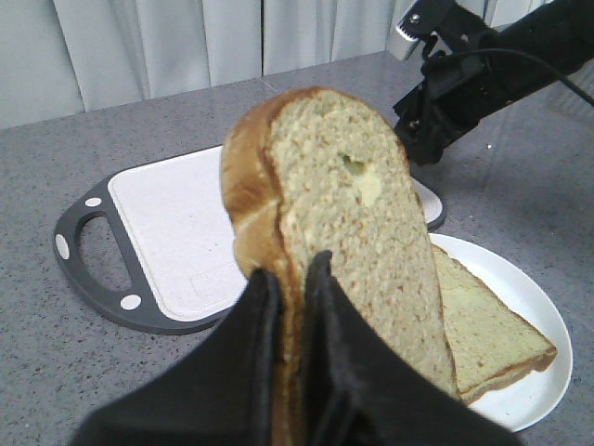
In this image, which is closer: the thick speckled bread at 343,233 or the point at 436,72?
=> the thick speckled bread at 343,233
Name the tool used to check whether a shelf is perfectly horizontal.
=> A spirit level
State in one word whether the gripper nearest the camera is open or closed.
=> Closed
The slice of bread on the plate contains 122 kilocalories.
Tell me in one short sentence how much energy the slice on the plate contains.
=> The slice on the plate contains 122 kilocalories.
How far is the point at 101,48 from me, looking through this camera, in inches?
=> 23.8 inches
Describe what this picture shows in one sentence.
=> A large slice of bread is held up close to the camera above a dark speckled countertop, with a white cutting board with dark ends, a white plate holding another slice, and a black robotic arm at the upper right.
Is it the point at 215,190 or the point at 136,286 that's farther from the camera?
=> the point at 215,190
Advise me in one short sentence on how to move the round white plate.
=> Grip it by the rim and keep it level so the food on it doesn't slide off.
